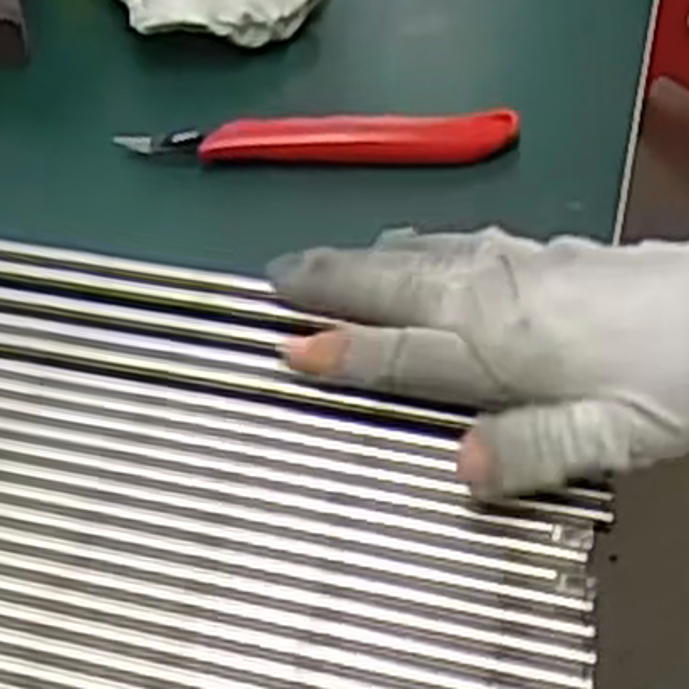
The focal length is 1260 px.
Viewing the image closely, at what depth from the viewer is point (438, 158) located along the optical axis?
0.49 metres

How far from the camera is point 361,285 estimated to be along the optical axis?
0.41 meters

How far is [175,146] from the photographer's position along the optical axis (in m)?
0.49

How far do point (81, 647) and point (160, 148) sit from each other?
22.3 centimetres

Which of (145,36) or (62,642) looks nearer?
(62,642)

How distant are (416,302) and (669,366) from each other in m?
0.08

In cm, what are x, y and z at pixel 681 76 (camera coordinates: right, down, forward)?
(38.2, -30.5, 146.5)

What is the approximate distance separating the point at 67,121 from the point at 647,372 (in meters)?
0.28

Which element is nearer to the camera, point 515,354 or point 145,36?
point 515,354

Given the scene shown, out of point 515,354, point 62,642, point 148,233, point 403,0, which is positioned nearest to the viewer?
point 62,642

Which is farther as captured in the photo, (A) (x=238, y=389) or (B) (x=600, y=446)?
(A) (x=238, y=389)

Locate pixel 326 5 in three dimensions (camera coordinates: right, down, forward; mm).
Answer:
(-9, -157, 589)

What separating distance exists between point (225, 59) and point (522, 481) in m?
0.26

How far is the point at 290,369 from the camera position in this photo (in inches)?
16.03

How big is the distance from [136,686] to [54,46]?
315mm

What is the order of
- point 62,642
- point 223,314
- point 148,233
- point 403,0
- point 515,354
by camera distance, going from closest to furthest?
1. point 62,642
2. point 515,354
3. point 223,314
4. point 148,233
5. point 403,0

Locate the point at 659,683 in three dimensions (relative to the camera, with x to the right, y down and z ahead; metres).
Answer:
(0.272, 0.294, 1.108)

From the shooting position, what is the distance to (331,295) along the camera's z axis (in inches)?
16.51

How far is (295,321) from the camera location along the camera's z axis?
1.401 feet

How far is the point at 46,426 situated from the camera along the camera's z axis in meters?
0.40

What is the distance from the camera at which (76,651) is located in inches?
13.43

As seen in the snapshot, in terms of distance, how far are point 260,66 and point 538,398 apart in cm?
24.3

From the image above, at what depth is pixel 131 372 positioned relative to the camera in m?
0.41
